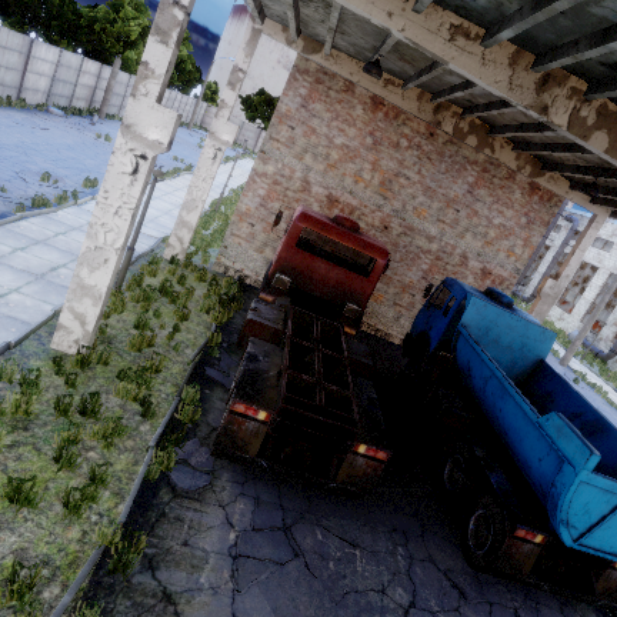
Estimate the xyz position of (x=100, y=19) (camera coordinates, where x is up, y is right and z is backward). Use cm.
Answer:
(2484, -1744, -4091)

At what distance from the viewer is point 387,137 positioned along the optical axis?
49.3 ft

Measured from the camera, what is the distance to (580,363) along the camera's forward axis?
3068 centimetres

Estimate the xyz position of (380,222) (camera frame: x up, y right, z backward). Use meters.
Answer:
(3.11, 2.65, -16.02)

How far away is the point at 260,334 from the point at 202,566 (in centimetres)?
506

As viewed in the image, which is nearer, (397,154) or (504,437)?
(504,437)

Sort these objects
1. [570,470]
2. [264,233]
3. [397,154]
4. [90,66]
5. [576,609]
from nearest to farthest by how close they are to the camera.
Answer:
1. [570,470]
2. [576,609]
3. [397,154]
4. [264,233]
5. [90,66]

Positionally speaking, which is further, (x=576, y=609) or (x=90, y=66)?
(x=90, y=66)

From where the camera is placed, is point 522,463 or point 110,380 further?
point 110,380

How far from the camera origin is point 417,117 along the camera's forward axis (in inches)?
564

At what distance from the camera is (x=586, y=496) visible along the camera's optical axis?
650 centimetres

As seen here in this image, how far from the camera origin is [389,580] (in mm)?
7159

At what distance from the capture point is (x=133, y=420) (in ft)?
27.1

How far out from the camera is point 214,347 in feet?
36.7

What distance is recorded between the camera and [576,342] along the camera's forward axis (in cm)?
2671

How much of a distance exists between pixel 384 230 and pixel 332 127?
392 cm

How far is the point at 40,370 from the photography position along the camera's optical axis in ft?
26.1

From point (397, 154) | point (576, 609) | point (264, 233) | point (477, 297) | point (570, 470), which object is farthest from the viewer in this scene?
point (264, 233)

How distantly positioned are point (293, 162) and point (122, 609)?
1298 centimetres

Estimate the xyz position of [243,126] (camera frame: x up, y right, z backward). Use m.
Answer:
(28.52, -9.67, -72.18)

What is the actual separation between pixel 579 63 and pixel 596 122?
4.00ft

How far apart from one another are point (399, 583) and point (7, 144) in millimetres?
21587

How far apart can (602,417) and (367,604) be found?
644 centimetres
